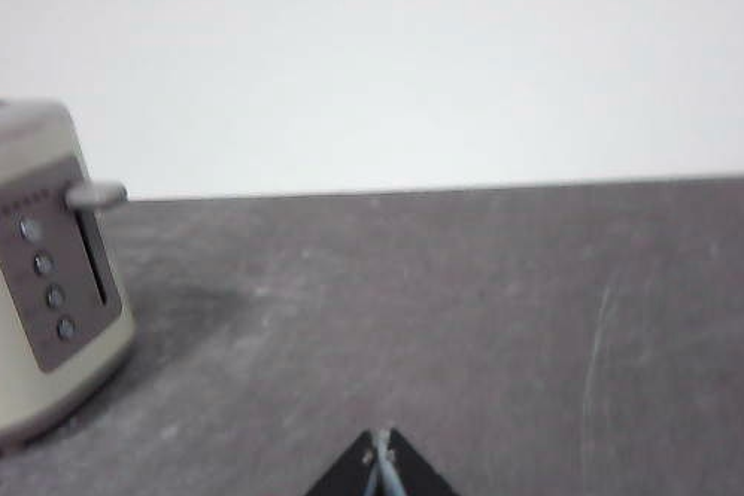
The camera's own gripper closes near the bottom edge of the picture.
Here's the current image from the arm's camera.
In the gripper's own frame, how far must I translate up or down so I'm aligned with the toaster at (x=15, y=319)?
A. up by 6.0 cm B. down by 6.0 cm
B.
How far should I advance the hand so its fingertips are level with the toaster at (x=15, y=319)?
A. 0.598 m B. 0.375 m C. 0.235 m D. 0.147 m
C.
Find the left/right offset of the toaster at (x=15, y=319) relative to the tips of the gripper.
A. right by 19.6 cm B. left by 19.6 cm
B.
